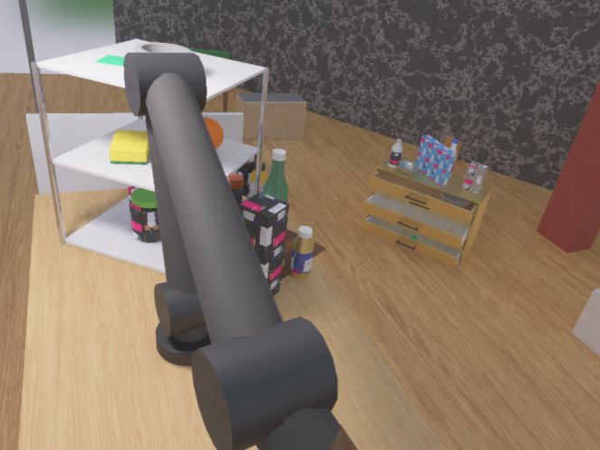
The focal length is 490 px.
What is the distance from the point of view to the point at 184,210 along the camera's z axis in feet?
1.800

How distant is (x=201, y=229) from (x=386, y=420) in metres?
0.489

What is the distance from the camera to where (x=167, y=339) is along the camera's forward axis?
33.92 inches

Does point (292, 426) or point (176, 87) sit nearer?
point (292, 426)

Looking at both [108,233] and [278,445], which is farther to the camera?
[108,233]

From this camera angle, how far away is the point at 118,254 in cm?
109.5

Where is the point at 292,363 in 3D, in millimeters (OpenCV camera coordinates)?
(-6, 114, 408)

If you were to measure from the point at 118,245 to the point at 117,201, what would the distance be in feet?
0.707

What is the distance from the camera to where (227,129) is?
5.328ft

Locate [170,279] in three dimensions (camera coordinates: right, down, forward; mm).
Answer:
(-209, 89, 819)

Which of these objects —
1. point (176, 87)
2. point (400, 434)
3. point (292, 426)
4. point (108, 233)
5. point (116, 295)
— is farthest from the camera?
point (108, 233)

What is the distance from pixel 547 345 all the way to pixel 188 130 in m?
2.291

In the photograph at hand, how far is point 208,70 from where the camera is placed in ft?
3.371

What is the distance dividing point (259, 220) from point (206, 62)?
1.302ft

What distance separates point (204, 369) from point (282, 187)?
2.468ft

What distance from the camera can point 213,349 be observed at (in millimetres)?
410

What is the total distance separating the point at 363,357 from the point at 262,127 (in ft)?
1.892

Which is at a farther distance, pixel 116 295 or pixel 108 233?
pixel 108 233

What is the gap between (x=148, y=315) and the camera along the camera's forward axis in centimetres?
95.7

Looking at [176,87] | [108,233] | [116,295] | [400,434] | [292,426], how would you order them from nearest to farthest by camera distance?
[292,426] → [176,87] → [400,434] → [116,295] → [108,233]

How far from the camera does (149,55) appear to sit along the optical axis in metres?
0.723

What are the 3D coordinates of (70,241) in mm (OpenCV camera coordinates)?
(-500, 36, 1119)

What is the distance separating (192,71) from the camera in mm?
739
